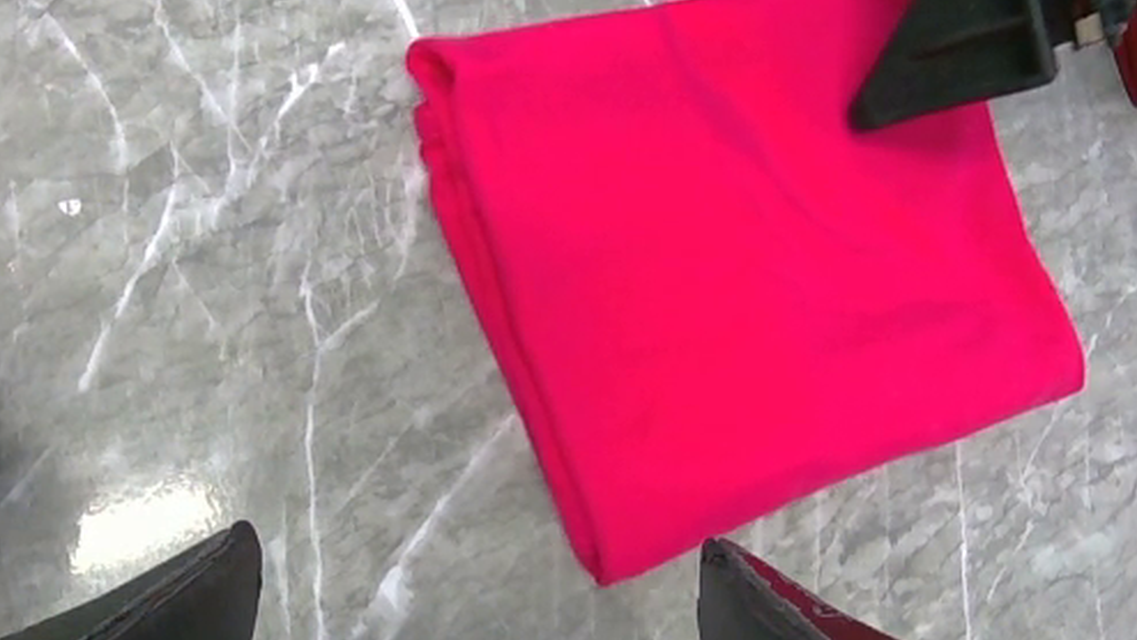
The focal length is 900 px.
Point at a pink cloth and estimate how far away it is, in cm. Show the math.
Location: (742, 302)
Edges: (653, 11), (836, 480)
Size in the image = sqrt((836 - 653)**2 + (480 - 11)**2) = 503 px
Real size ~ 21.2 cm
Distance from the camera = focal length * real size / size in the image = 900 * 21.2 / 503 = 37.9 cm
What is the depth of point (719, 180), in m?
0.373
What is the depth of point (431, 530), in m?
0.339
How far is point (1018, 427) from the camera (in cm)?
42.0
